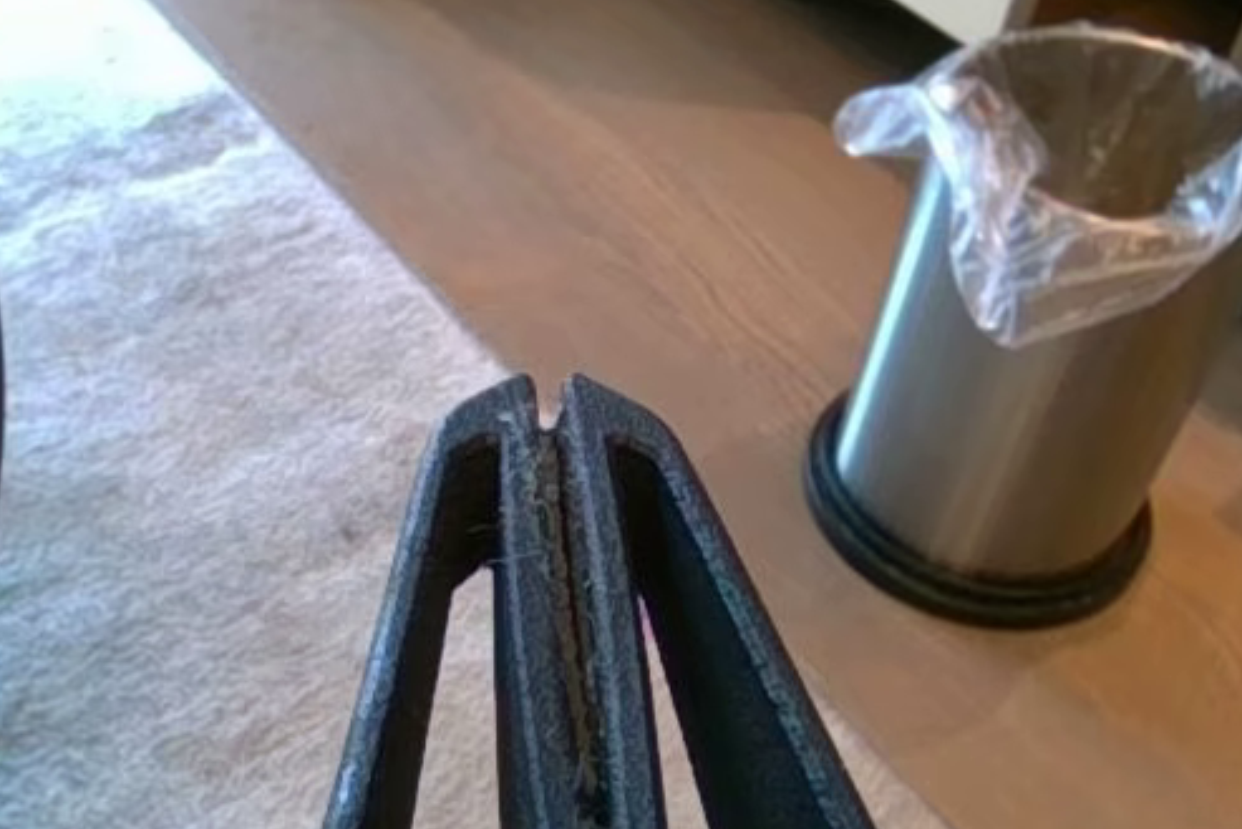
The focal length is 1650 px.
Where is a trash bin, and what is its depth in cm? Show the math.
Location: (1117, 154)
Edges: (860, 571), (1157, 42)
Apparent span = √((1157 − 860)² + (571 − 42)²) = 607 px
Actual span ≈ 36.5 cm
Distance from the camera = focal length × actual span / apparent span = 1650 × 36.5 / 607 = 99.2 cm
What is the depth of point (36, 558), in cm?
106.3
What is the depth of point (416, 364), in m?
1.21
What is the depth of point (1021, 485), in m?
0.99
